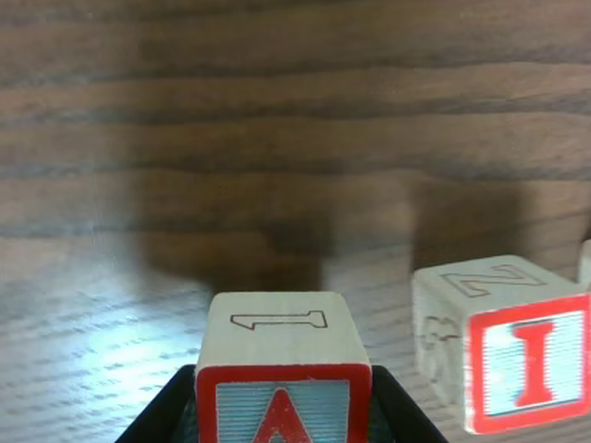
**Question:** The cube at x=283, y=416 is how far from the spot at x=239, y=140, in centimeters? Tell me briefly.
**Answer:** roughly 6.4 centimeters

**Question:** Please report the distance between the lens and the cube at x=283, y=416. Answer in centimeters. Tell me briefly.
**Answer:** It's about 7.6 centimeters away.

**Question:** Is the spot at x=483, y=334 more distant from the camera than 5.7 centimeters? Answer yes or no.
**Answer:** Yes.

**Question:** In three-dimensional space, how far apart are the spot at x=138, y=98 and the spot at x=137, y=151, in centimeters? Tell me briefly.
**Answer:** My estimate is 1.2 centimeters.

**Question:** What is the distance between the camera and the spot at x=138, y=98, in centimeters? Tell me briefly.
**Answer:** 10.7 centimeters or so.

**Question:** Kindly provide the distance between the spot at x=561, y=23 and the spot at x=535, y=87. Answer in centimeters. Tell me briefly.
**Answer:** About 1.6 centimeters, straight-line.

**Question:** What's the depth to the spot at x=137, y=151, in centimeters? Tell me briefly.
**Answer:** About 10.9 centimeters from the camera.

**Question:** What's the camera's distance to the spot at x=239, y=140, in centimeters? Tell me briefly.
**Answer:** It's 11.2 centimeters away.

